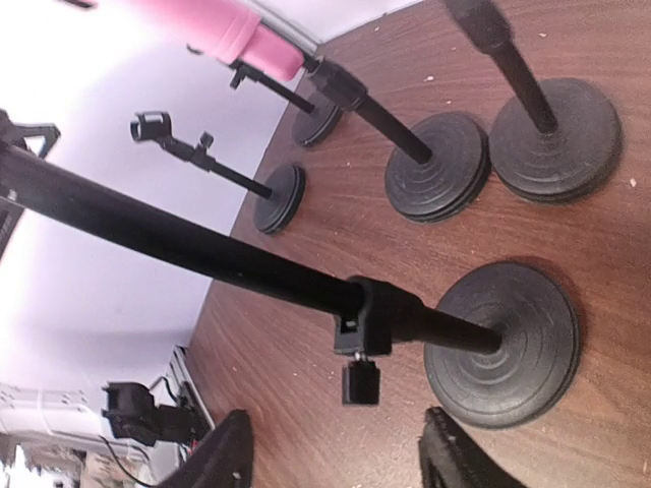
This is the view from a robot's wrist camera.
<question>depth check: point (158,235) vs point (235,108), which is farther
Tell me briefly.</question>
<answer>Point (235,108), I'd say.</answer>
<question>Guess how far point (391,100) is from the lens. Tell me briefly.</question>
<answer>Approximately 39.1 cm.</answer>
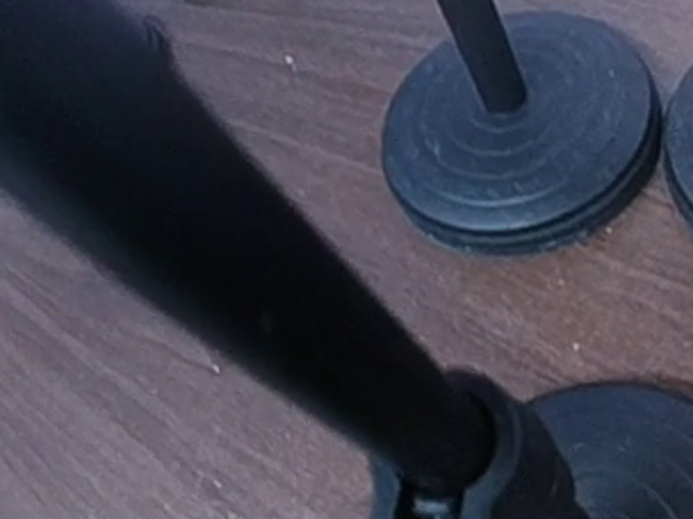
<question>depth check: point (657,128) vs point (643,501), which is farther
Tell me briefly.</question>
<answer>Point (657,128), I'd say.</answer>
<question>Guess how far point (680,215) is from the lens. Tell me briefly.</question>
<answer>Approximately 24.7 cm.</answer>
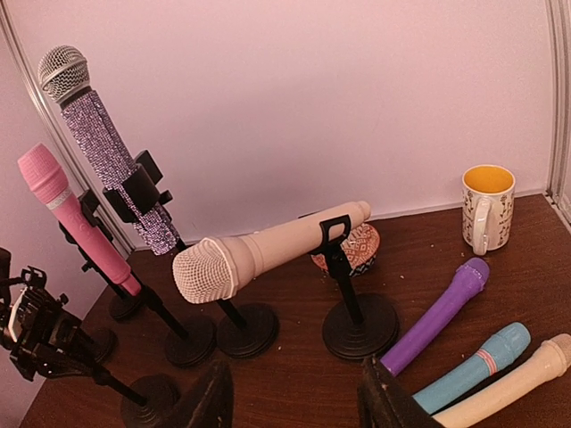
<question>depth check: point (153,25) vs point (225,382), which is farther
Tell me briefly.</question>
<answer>Point (153,25), I'd say.</answer>
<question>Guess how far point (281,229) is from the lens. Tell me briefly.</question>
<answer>Approximately 26.3 cm.</answer>
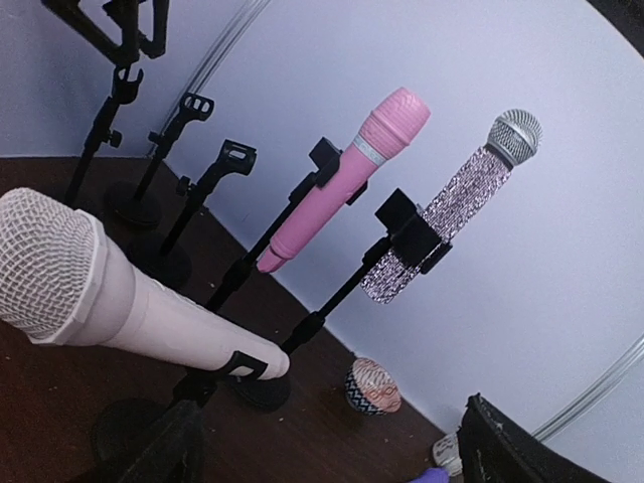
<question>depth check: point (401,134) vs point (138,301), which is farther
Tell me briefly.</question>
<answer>Point (401,134), I'd say.</answer>
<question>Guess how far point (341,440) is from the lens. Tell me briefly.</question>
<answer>Approximately 46.9 cm.</answer>
